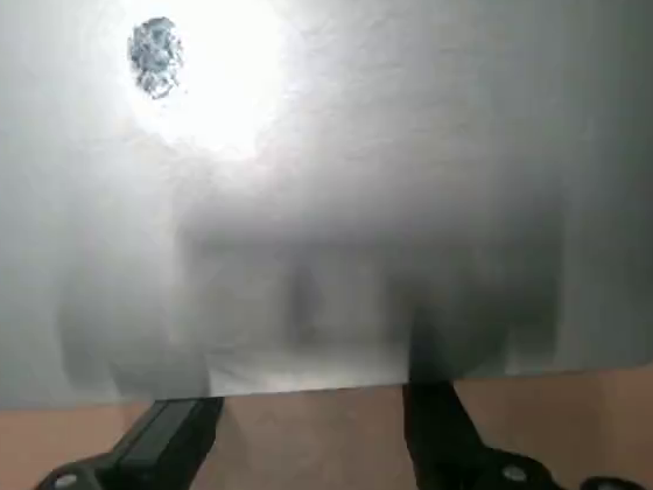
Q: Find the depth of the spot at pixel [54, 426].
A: 0.200 m
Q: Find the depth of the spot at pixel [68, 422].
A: 0.200 m
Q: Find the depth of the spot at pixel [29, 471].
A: 0.204 m
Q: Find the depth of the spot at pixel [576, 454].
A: 0.201 m
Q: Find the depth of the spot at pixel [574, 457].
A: 0.202 m
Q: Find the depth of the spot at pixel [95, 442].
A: 0.202 m
